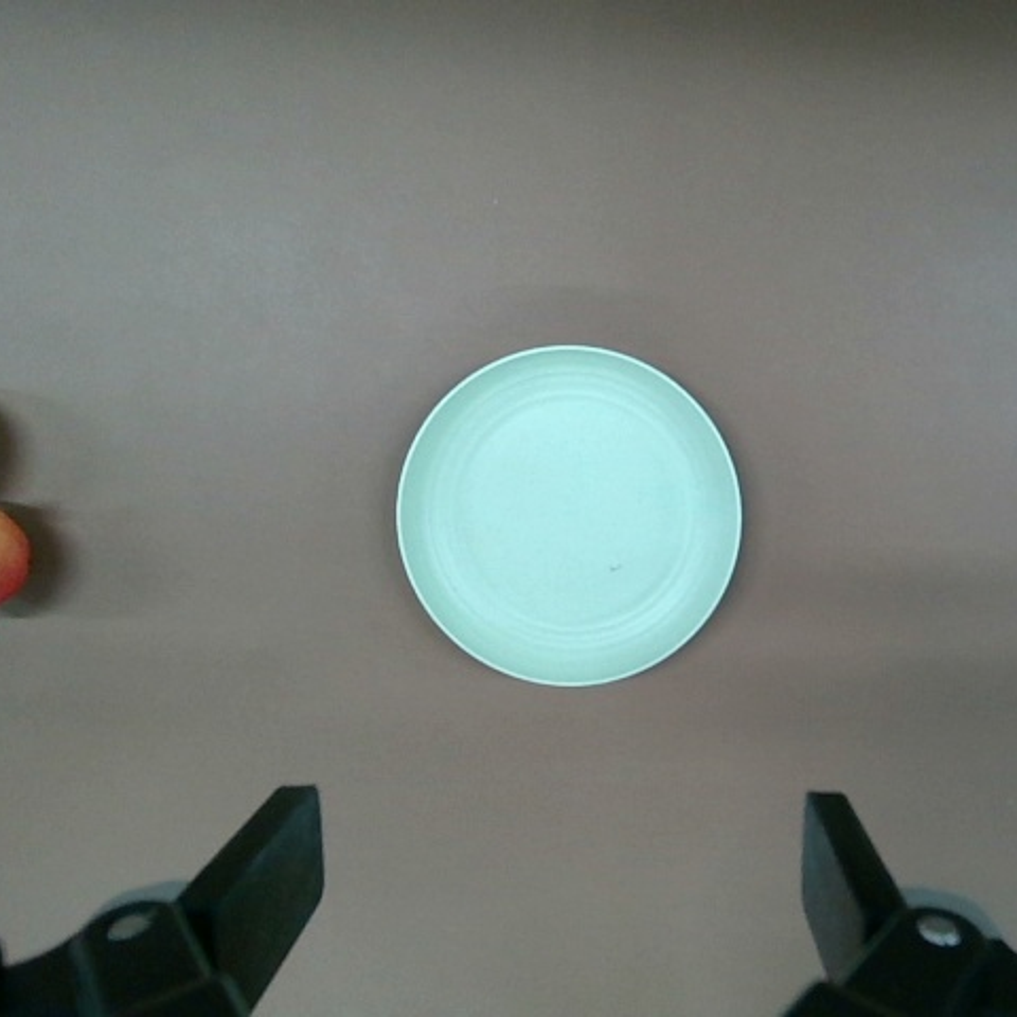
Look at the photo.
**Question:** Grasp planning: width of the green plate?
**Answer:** 228 millimeters

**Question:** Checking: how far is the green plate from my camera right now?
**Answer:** 559 millimeters

